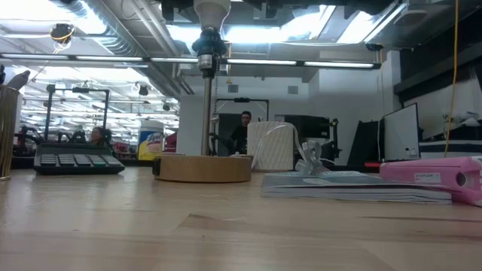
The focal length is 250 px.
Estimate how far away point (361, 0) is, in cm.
36.8
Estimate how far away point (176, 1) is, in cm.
41.2
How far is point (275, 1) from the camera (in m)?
0.446
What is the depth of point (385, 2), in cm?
37.5
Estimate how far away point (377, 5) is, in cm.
38.3
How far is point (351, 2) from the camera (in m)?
0.367
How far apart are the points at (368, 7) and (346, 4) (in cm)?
3.9
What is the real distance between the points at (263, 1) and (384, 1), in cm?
18.8
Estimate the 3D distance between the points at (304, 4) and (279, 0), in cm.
4.5
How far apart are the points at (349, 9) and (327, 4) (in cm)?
3.7
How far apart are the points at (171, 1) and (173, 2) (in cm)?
0.4
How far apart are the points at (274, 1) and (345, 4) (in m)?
0.124
